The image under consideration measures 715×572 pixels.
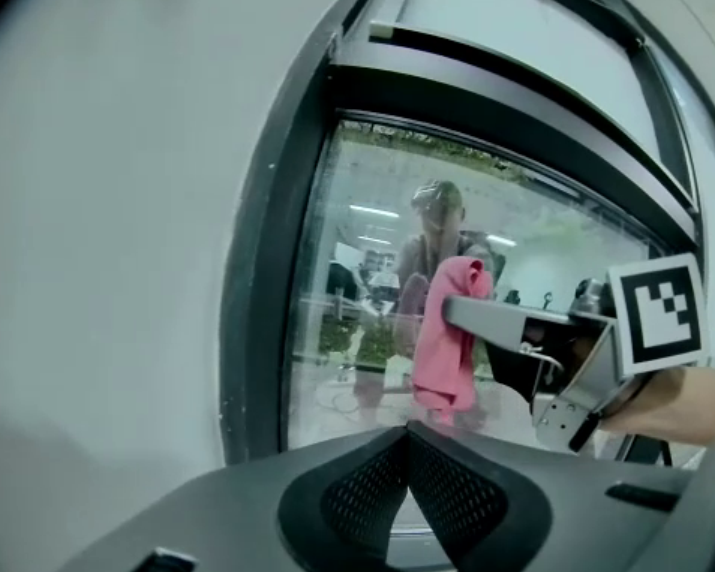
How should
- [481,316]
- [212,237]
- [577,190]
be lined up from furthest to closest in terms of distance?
1. [577,190]
2. [212,237]
3. [481,316]

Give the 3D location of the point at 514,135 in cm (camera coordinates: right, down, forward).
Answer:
(22.1, -23.6, 25.8)

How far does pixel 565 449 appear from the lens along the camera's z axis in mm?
92

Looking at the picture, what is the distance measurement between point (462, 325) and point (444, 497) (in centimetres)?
11.7

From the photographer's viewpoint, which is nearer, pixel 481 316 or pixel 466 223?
pixel 481 316

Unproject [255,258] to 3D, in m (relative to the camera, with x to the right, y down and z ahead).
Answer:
(-0.098, -0.027, 0.215)

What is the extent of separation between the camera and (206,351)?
0.670 ft

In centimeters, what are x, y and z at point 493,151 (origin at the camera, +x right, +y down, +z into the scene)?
(21.3, -23.1, 30.7)

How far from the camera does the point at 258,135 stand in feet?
0.713

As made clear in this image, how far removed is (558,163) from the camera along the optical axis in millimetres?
265

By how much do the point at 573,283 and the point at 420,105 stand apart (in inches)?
16.82

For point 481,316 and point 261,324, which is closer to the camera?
point 481,316

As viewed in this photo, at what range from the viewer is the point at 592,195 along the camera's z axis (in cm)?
28.1

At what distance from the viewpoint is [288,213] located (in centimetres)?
26.8

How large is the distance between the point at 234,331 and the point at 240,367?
0.119 ft

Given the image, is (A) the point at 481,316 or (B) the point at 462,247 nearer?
(A) the point at 481,316

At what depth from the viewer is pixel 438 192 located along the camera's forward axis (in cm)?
35.9

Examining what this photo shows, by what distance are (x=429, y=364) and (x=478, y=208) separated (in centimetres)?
31.2

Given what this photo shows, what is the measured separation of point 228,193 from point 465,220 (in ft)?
1.122

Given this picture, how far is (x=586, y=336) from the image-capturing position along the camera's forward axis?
3.55 inches

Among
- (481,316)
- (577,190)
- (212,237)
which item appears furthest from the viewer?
(577,190)

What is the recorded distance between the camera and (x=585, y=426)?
0.085 m

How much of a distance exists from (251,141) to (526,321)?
0.293 metres
